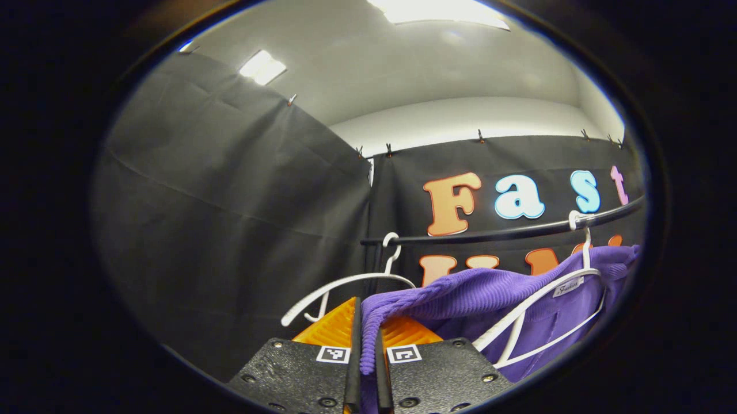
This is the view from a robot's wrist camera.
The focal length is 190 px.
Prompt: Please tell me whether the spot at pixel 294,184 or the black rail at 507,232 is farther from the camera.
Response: the spot at pixel 294,184

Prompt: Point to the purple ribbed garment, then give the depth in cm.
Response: 495,290, 10 cm

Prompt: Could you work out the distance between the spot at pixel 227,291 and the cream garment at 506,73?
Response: I don't see any cream garment in this image.

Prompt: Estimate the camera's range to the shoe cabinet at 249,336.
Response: I don't see the shoe cabinet anywhere in the frame.

